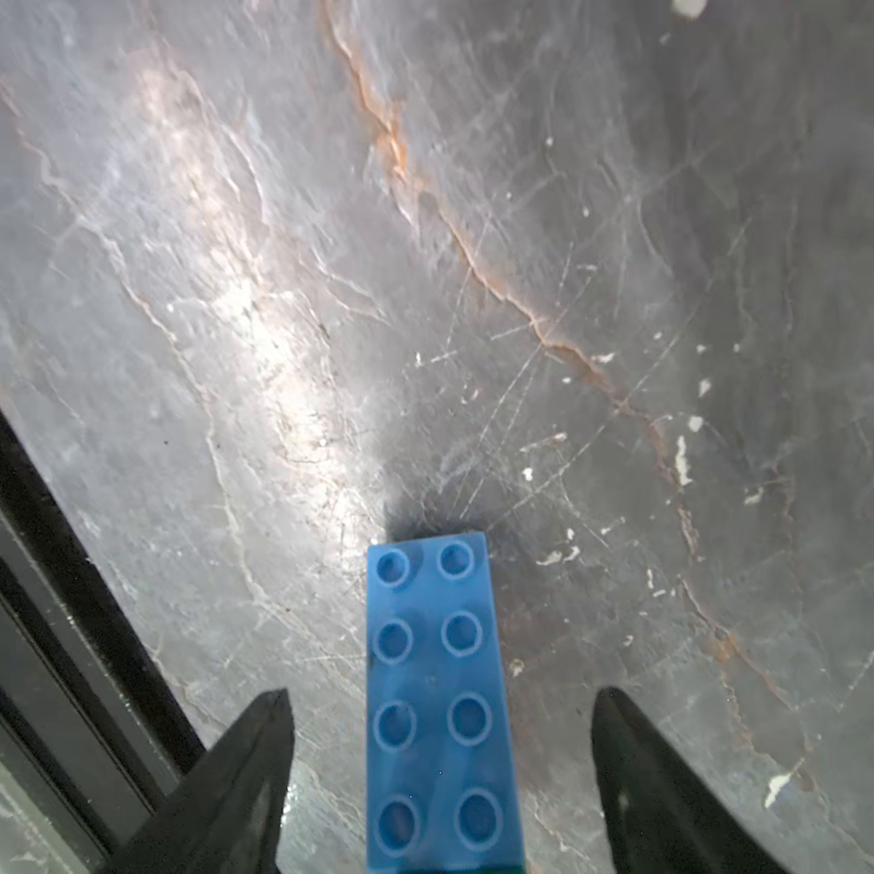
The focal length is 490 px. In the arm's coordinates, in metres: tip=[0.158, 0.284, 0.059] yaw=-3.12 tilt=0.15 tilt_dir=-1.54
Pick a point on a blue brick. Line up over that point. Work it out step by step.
Blue brick: pixel (435, 682)
Spot straight below the gripper: (442, 658)
Gap right in the image ≈ -0.002 m
Gap up in the image ≈ -0.004 m
Image right, in the arm's axes = (cos(yaw), sin(yaw)) = (cos(-3.12), sin(-3.12)) = (-1.000, -0.022)
Image up, in the arm's axes = (-sin(yaw), cos(yaw)) = (0.022, -1.000)
Move = gap right × image right + gap up × image up = -0.002 × (-1.000, -0.022) + (-0.004) × (0.022, -1.000) = (0.002, 0.004) m
Target = tip + move = (0.158, 0.284) + (0.002, 0.004) = (0.160, 0.288) m
Length of the move = √(0.002² + 0.004²) = 0.004 m
Lined up before the move (within 0.02 m)? 0.004 < 0.02, so yes
